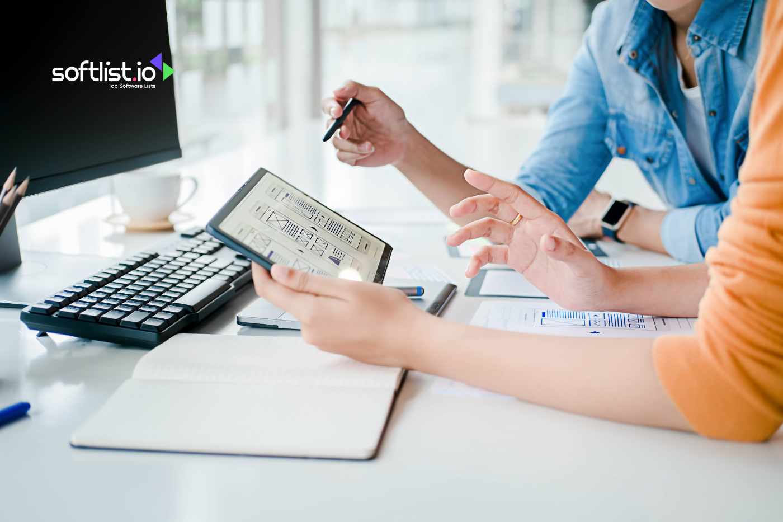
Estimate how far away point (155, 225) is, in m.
1.279
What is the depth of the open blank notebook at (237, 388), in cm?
57.7
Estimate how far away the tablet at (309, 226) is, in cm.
75.4
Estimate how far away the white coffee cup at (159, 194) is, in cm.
126.6
